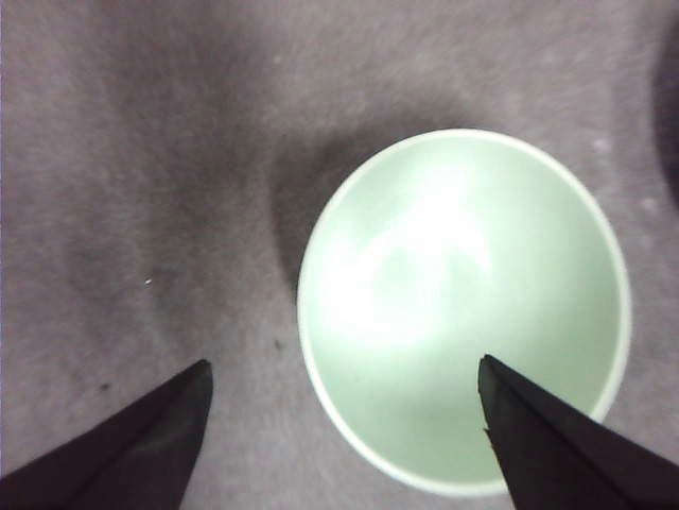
true distance pixel [395, 18] to pixel [632, 18] ... 14.5 centimeters
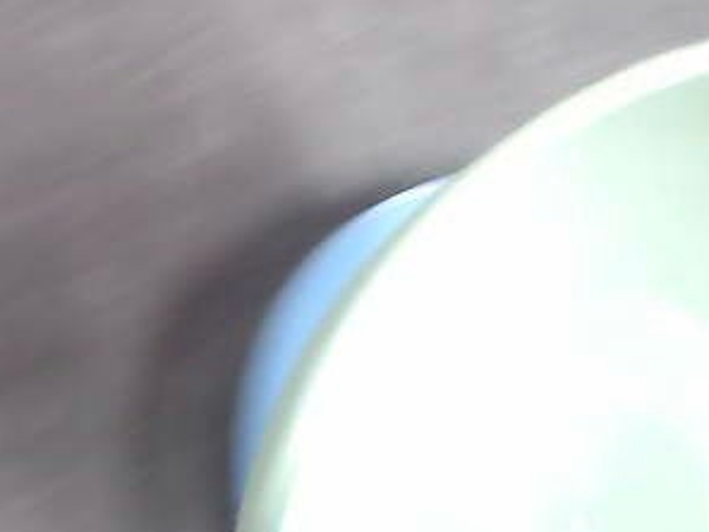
true distance pixel [679, 343] to pixel [350, 260] ... 17.3 centimeters
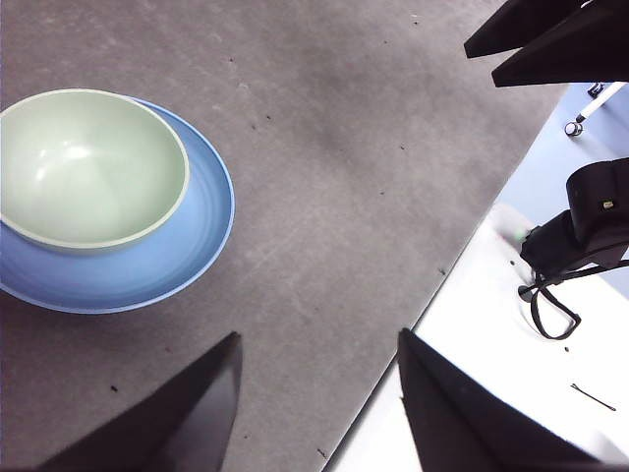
true distance pixel [159, 415] to pixel [21, 129] ... 29.5 centimeters
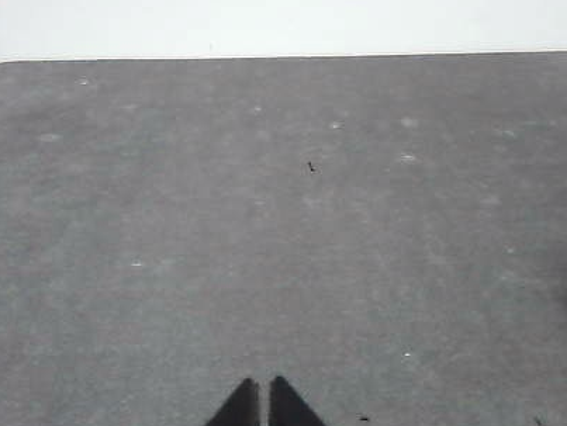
true distance pixel [508, 359] to pixel [294, 121] ... 30.9 centimeters
